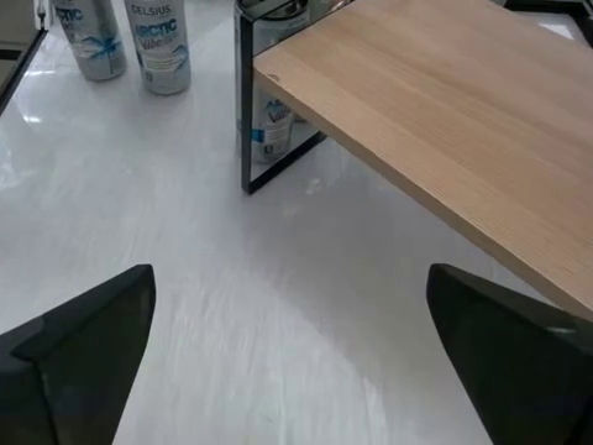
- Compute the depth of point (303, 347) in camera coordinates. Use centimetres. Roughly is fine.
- 32cm from the camera.
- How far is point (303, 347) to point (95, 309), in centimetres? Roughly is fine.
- Best guess: 26cm.
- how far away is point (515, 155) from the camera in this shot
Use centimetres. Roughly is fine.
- About 25cm.
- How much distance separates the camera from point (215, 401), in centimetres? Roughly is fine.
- The depth is 29cm.
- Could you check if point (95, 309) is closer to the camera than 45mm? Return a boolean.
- false
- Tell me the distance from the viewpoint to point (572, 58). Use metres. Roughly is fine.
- Point (572, 58) sits about 0.30m away.
